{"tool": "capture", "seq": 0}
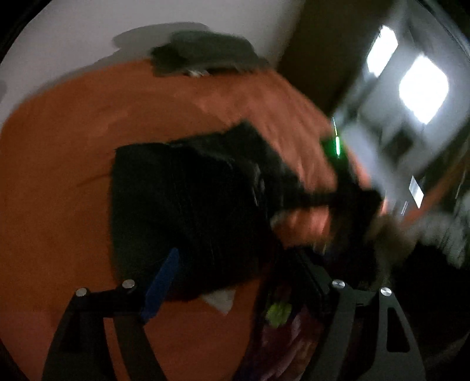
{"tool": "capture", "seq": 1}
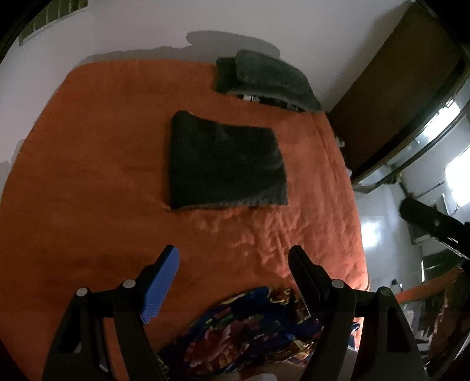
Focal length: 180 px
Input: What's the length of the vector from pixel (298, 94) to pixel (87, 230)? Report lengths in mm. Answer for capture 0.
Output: 865 mm
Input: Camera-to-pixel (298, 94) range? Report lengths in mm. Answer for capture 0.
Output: 671 mm
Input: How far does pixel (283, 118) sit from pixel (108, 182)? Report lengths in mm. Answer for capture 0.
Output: 511 mm
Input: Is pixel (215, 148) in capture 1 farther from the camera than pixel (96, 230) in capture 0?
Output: yes
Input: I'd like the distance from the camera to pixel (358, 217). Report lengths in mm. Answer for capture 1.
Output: 560 mm
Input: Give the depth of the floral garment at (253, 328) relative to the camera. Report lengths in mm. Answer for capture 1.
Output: 299 mm
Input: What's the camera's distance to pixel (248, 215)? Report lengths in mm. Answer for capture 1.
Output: 441 mm
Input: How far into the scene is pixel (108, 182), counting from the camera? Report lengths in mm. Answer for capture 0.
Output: 283 mm
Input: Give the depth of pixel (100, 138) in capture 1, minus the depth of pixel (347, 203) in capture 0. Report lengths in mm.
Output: 250 mm
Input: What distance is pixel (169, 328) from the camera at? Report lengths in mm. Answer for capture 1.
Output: 289 mm
